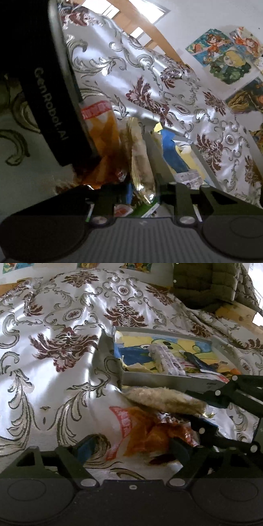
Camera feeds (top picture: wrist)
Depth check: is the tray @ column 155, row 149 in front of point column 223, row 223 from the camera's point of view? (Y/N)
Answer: N.
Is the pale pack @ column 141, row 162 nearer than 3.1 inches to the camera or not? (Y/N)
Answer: N.
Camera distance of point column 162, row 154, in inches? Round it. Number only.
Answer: 9
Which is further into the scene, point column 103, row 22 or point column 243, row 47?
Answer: point column 243, row 47
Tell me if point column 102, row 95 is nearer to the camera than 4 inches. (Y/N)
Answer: N.
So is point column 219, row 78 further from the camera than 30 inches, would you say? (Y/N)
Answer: Y.
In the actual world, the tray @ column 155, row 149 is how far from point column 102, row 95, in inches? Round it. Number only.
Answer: 5
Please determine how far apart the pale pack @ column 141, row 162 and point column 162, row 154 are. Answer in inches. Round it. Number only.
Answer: 4
